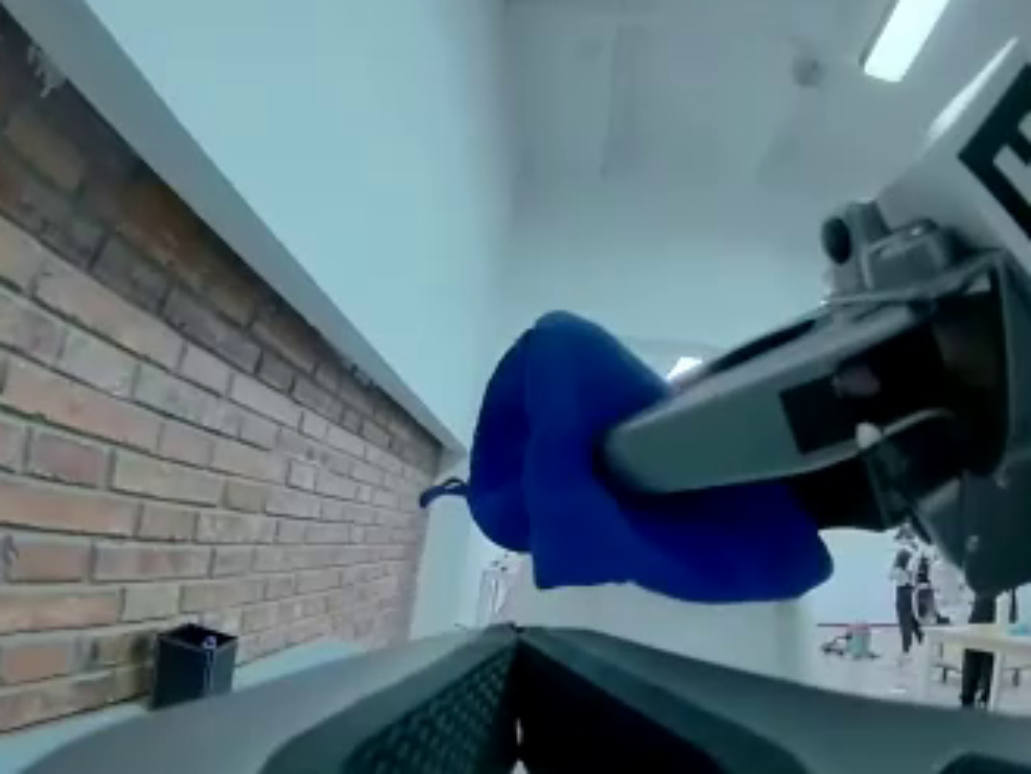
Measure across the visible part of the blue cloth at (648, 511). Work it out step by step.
Real span ≈ 12.5 cm
Endpoints: (487, 397), (773, 600)
Apparent span = √((773 - 487)² + (600 - 397)²) = 351 px
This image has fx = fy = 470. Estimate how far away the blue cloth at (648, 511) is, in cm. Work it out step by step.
Depth = focal length × real span / apparent span = 470 × 12.5 / 351 = 16.7 cm
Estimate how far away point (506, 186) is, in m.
2.272
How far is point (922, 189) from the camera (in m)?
0.101
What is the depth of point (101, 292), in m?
0.452
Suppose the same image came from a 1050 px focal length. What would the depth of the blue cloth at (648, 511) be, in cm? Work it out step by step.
Depth = focal length × real span / apparent span = 1050 × 12.5 / 351 = 37.4 cm
